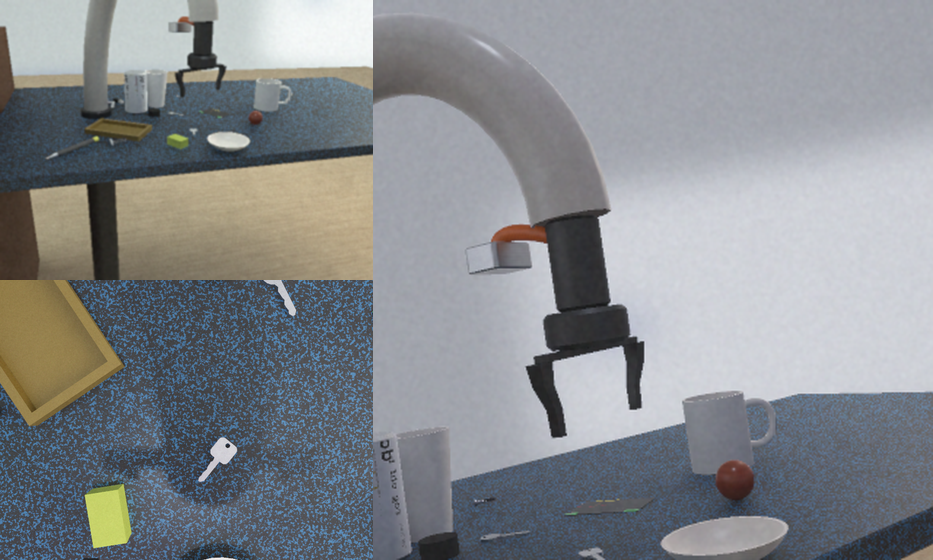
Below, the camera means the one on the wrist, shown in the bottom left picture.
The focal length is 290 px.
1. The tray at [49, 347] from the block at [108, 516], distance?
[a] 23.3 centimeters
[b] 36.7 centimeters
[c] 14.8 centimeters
c
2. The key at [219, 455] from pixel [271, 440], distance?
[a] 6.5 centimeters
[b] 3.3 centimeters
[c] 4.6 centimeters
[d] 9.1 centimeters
c
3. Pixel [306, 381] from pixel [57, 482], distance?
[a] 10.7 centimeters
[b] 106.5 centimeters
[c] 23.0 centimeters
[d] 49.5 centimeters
c
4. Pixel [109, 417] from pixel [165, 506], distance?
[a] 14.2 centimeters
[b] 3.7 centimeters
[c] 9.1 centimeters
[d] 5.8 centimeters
c
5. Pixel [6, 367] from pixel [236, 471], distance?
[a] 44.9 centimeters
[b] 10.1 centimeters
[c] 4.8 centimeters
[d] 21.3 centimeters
d
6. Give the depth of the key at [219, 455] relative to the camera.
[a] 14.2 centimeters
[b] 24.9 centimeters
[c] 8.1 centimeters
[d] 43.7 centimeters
b
